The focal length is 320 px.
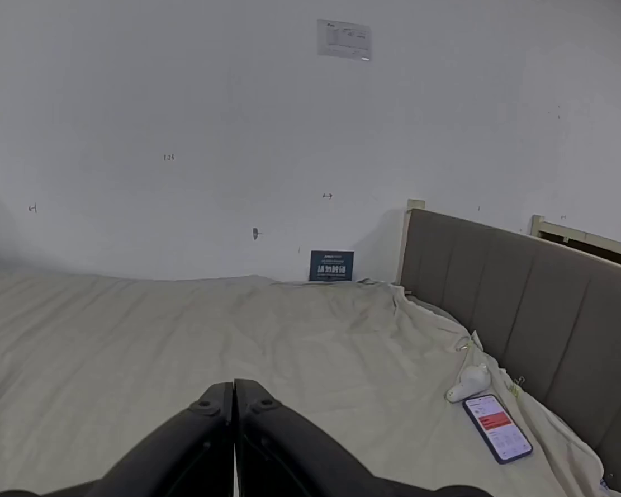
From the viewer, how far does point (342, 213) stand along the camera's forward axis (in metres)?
1.288

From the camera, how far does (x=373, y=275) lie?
136.8 cm

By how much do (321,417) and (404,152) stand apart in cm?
110.7

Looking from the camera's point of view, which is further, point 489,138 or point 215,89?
point 489,138

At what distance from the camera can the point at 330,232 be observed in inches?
51.02

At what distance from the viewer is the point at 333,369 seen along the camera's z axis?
0.638 m

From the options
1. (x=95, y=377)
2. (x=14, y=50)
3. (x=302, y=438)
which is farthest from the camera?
(x=14, y=50)

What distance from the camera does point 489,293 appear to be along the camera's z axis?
2.158ft

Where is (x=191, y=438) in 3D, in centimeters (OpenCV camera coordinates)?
(-2.7, 4.8, 6.6)

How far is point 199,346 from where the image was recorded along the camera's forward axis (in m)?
0.665

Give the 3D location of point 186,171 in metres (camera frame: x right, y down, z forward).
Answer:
(-0.471, -0.300, 1.137)

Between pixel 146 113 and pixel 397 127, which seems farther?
pixel 397 127

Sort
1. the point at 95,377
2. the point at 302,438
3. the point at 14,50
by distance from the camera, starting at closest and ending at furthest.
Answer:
the point at 302,438 → the point at 95,377 → the point at 14,50

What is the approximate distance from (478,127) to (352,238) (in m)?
0.819

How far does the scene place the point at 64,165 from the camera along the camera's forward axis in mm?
1021

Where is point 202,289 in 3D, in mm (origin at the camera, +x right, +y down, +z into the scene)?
(-365, 143, 1029)

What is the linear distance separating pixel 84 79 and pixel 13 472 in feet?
4.519

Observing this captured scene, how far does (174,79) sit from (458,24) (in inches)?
52.91

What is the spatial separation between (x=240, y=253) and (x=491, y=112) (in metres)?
1.355

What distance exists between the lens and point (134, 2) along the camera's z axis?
3.036 ft

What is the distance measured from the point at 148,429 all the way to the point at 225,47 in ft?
4.159

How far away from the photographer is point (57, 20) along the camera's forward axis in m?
0.852

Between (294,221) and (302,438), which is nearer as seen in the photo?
(302,438)
